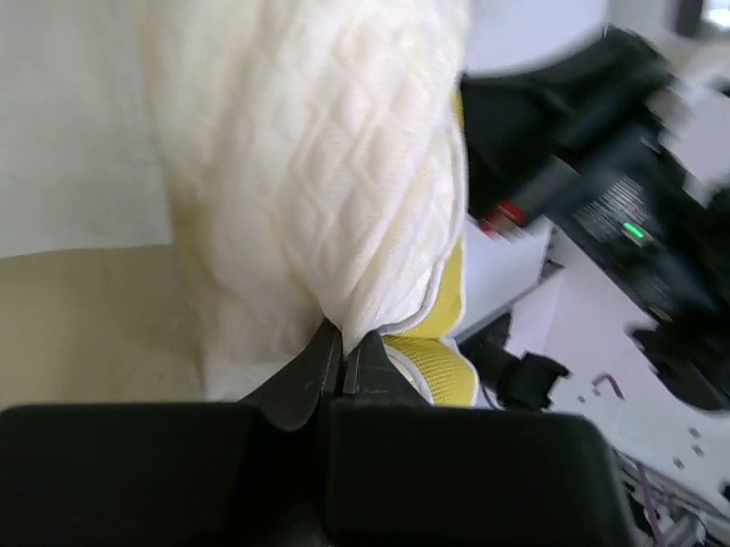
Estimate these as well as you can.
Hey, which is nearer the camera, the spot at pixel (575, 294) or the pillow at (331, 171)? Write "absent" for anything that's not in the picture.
the pillow at (331, 171)
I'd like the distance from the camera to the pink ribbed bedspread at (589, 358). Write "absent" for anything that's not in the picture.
absent
